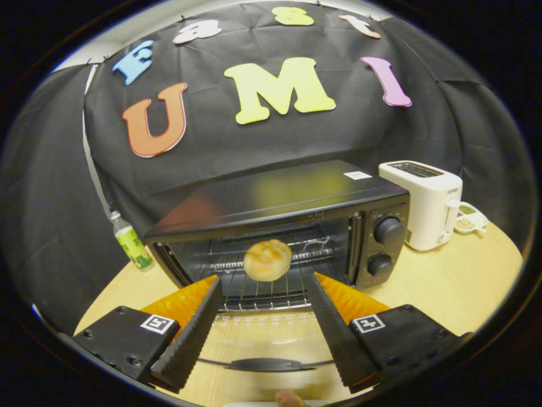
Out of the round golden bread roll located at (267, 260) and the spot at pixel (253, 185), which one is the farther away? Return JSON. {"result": "spot at pixel (253, 185)"}
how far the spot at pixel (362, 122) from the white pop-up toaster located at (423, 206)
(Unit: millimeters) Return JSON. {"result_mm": 420}
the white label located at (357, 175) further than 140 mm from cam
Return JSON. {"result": true}
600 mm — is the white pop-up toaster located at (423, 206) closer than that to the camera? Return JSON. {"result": true}
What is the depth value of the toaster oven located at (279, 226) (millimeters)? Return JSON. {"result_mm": 174}
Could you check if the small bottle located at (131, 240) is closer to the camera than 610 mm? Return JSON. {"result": true}
